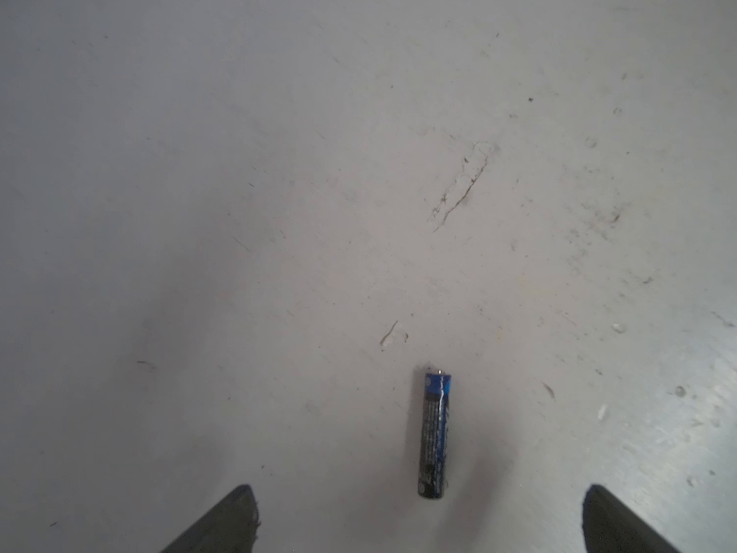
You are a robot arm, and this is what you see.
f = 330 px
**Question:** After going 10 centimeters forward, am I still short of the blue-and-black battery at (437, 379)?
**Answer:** no

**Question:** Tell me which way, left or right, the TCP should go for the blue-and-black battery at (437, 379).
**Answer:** I'm going with right.

